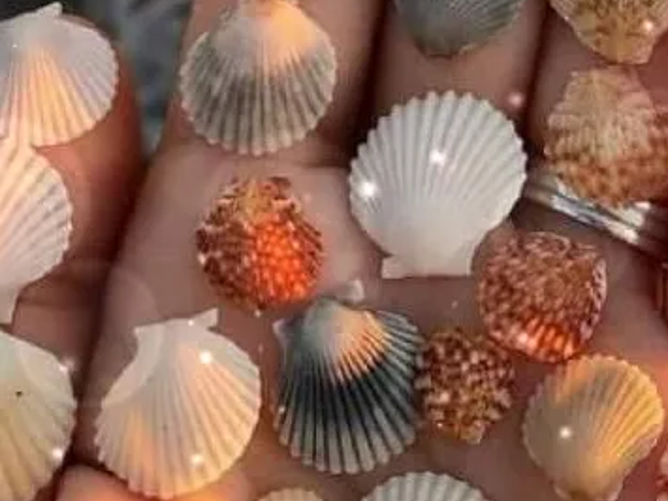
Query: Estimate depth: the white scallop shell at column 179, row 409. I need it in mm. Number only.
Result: 368
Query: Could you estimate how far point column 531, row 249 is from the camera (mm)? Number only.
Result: 373
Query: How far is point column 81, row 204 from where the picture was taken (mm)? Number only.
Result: 381
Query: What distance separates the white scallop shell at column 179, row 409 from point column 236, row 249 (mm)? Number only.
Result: 20
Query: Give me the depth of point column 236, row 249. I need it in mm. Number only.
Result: 371
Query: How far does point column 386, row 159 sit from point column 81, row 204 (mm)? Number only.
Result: 37
